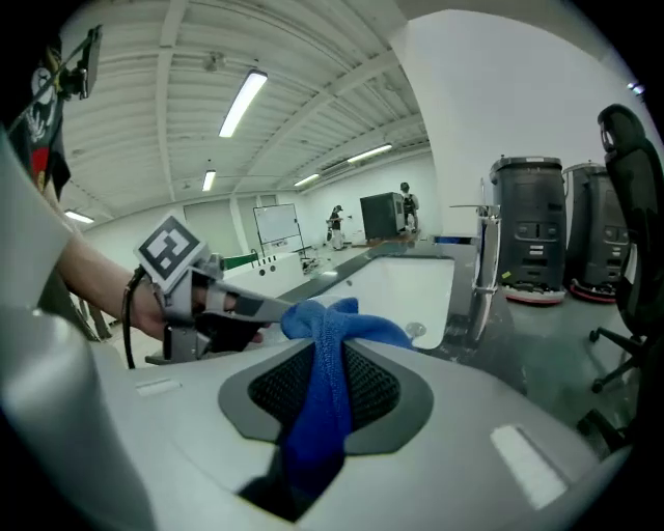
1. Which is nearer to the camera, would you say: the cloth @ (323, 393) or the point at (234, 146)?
Looks like the cloth @ (323, 393).
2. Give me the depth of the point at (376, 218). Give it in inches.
About 66.0 inches.
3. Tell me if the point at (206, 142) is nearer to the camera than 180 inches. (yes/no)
yes
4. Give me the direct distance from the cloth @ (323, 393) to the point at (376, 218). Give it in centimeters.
Best guess: 176.6 centimeters.
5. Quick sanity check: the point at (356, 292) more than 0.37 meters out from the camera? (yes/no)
yes
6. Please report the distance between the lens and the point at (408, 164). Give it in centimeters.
Roughly 368.9 centimeters from the viewpoint.
